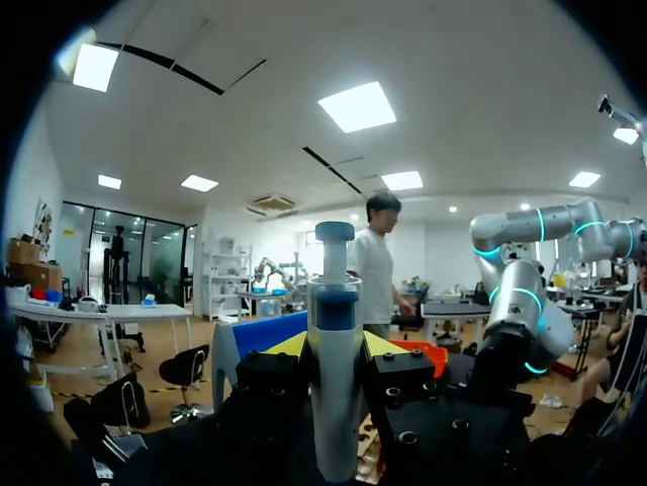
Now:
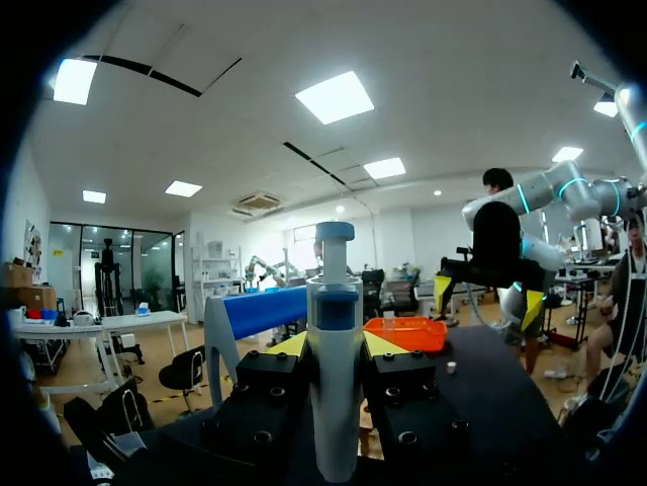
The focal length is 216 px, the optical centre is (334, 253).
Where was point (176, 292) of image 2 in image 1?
[183, 283]
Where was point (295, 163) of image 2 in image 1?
[313, 168]
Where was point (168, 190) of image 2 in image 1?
[184, 183]
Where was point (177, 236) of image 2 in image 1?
[189, 228]
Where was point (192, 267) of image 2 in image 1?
[202, 261]
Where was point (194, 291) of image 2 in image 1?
[202, 284]
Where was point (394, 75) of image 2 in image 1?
[418, 89]
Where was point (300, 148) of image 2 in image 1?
[319, 154]
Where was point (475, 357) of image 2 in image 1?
hidden
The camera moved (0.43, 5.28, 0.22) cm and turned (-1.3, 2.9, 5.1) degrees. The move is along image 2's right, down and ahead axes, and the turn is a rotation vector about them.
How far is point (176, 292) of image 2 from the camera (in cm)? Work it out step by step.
In image 1: (183, 283)
Lens distortion: too large to triangulate
Depth: about 456.1 cm
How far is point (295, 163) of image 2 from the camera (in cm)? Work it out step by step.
In image 1: (313, 168)
Lens distortion: too large to triangulate
Depth: about 295.4 cm
